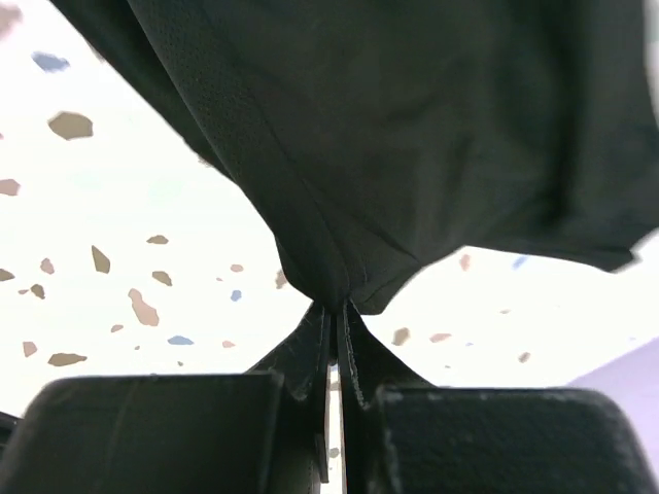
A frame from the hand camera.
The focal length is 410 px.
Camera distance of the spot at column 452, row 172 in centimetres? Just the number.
22.3

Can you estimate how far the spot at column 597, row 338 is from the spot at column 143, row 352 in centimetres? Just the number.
38.1

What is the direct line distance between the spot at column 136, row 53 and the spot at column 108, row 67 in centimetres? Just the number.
1.4

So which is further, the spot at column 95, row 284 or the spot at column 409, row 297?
spot at column 409, row 297

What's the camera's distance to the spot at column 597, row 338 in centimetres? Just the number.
37.0

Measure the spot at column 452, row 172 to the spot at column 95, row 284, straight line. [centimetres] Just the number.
20.1

